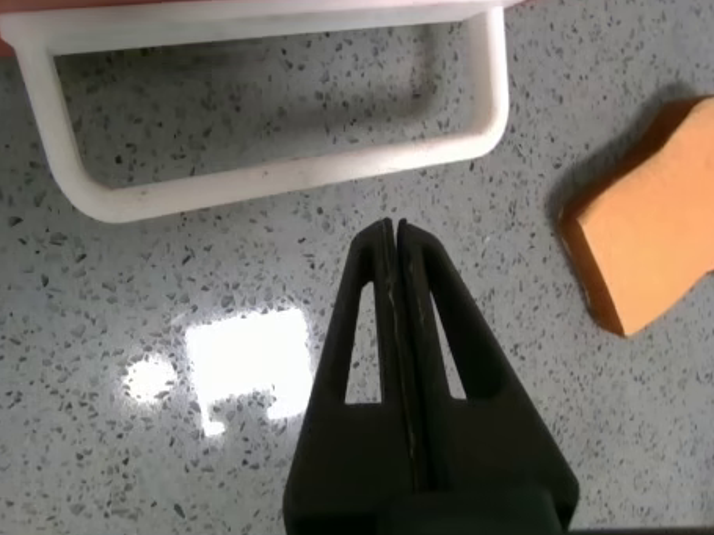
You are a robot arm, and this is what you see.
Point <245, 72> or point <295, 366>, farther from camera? point <295, 366>
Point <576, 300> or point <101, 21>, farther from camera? point <576, 300>
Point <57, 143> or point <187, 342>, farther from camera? point <187, 342>
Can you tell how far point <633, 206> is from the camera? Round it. 0.24 m
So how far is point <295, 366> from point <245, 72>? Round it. 0.12 m
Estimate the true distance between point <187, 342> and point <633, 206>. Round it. 0.21 m
